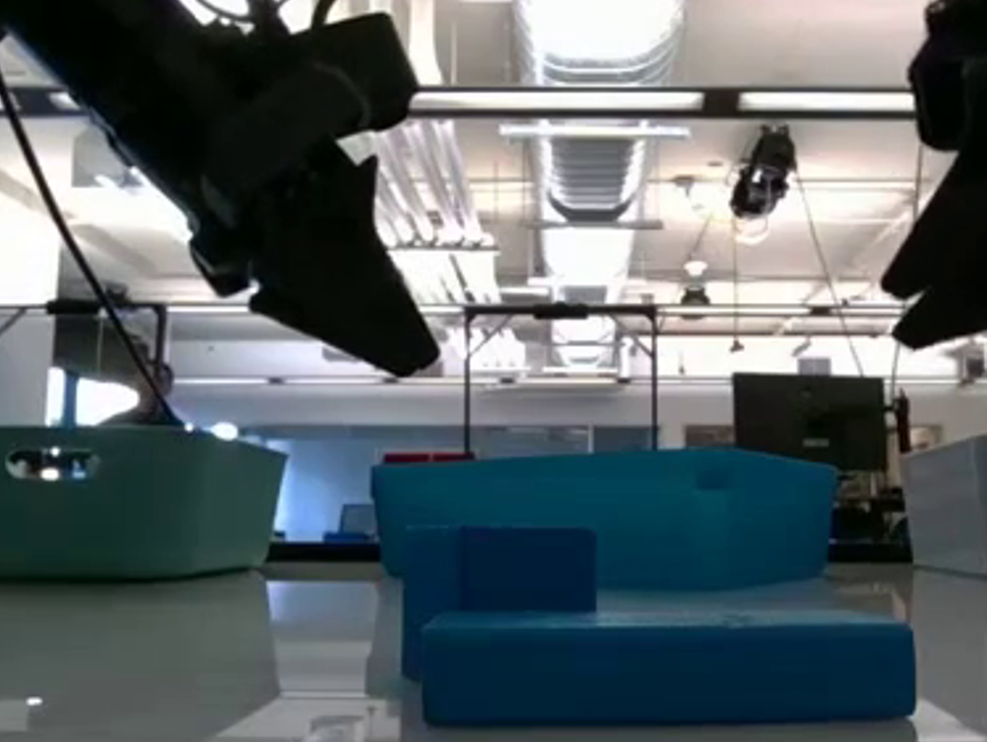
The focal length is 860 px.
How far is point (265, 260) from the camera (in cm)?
29.7
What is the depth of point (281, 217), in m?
0.29
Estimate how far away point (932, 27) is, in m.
0.34
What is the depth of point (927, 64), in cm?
33.9
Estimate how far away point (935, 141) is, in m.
0.37
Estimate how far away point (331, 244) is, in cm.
32.1
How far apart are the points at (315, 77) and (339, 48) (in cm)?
8.2
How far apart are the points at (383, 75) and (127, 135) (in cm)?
9.7
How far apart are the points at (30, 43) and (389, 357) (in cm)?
17.2
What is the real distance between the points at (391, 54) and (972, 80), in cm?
21.5
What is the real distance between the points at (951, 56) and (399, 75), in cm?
21.4
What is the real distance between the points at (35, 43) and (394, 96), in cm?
12.9
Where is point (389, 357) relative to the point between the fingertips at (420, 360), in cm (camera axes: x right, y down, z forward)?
-1.7, -0.2, 1.5
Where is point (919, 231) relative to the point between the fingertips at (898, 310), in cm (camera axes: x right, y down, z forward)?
0.3, -2.5, -1.1
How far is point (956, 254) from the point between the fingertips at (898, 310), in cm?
2.8
